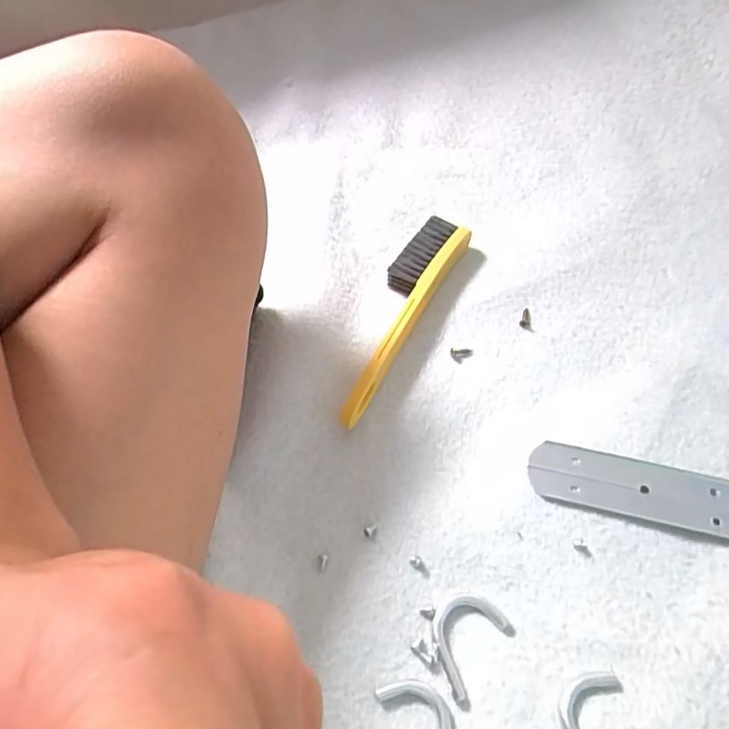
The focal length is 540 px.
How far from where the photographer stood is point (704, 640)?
26.6 centimetres

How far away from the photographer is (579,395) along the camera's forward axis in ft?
1.117

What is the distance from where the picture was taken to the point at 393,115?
1.529ft

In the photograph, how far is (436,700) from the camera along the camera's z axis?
24.9 cm

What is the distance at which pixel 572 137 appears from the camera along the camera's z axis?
467mm

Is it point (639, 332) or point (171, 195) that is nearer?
point (171, 195)

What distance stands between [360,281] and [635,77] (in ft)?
1.233

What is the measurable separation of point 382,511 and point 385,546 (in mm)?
19

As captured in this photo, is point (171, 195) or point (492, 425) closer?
point (171, 195)

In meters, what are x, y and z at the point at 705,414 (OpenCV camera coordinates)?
(0.209, 0.031, 0.333)

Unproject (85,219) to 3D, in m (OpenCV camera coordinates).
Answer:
(-0.109, -0.056, 0.211)

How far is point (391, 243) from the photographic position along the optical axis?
1.297 ft

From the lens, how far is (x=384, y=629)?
26.4 centimetres

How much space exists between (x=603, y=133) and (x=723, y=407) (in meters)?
0.263

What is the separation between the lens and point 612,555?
288 mm

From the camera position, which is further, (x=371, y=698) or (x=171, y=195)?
(x=371, y=698)

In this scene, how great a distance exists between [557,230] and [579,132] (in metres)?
0.122

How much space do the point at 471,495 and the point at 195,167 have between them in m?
0.216

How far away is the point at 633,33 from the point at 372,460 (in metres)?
0.534

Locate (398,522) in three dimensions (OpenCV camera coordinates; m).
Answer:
(0.018, 0.084, 0.290)

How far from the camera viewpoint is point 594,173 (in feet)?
1.455

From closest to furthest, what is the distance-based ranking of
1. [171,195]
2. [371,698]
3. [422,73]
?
1. [171,195]
2. [371,698]
3. [422,73]

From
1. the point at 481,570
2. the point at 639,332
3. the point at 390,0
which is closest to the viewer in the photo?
the point at 481,570
